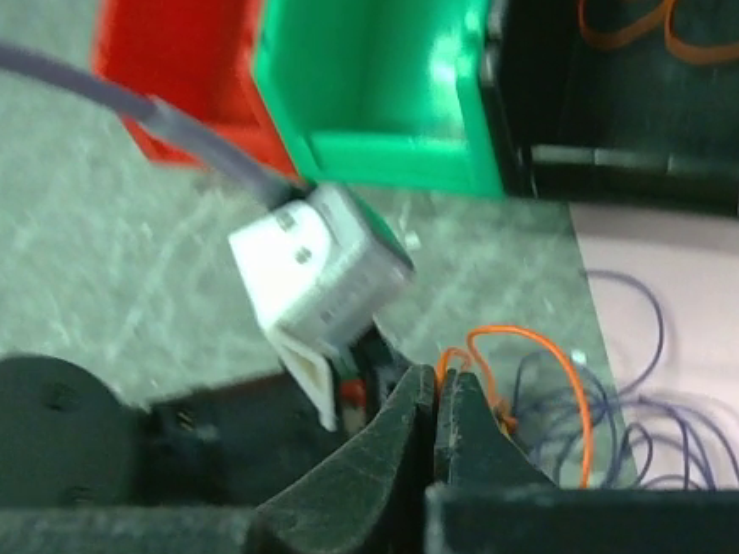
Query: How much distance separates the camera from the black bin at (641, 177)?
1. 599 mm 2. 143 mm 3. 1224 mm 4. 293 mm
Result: 4
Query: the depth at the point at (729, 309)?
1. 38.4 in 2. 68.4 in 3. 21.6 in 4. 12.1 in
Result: 4
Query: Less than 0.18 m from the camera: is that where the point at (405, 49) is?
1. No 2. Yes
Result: 1
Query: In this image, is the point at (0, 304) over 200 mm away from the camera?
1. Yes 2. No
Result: 1
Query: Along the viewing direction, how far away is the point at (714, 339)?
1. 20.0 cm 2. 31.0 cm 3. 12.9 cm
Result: 2
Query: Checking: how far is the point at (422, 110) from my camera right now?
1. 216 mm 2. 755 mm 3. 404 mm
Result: 3
